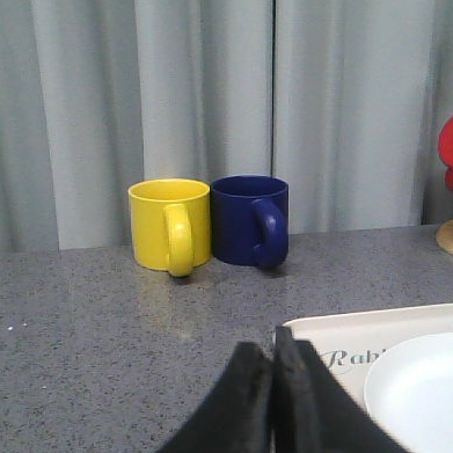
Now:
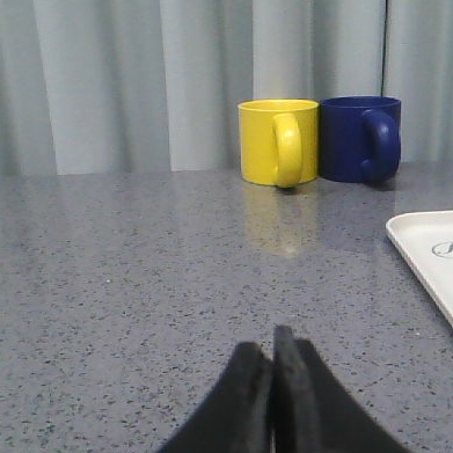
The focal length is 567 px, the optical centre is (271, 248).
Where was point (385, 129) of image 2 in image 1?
[272, 220]
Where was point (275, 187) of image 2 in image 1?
[167, 273]
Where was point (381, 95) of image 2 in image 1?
[271, 173]
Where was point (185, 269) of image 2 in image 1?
[71, 404]
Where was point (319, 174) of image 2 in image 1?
[212, 255]
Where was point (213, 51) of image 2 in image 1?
[101, 129]
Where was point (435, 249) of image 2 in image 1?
hidden
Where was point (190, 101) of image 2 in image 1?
[78, 179]
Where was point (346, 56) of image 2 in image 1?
[236, 135]
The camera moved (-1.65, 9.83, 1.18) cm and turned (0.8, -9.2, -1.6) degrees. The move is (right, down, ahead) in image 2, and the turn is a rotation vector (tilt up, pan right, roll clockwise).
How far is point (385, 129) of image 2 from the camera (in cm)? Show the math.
Match in image 1: (272, 220)
Lens distortion: small
Without the rotation = (272, 220) rotated by (-0.8, 9.2, 1.6) degrees = (365, 229)
Disparity in y = 229 - 129 = 100 px
Pixels from centre = 229 - 248 = -19 px
Depth = (focal length × move down - pixels from centre × move ahead) / disparity = (567 × 9.83 - (-19) × 1.18) / 100 = (5573.61 - (-22.42)) / 100 = 5596.03 / 100 = 56.0 cm
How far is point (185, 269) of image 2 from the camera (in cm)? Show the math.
Match in image 1: (71, 404)
Lens distortion: small
Without the rotation = (71, 404) rotated by (-0.8, 9.2, 1.6) degrees = (164, 402)
Disparity in y = 402 - 269 = 133 px
Pixels from centre = 402 - 248 = 154 px
Depth = (focal length × move down - pixels from centre × move ahead) / disparity = (567 × 9.83 - 154 × 1.18) / 133 = (5573.61 - 181.72) / 133 = 5391.89 / 133 = 40.5 cm
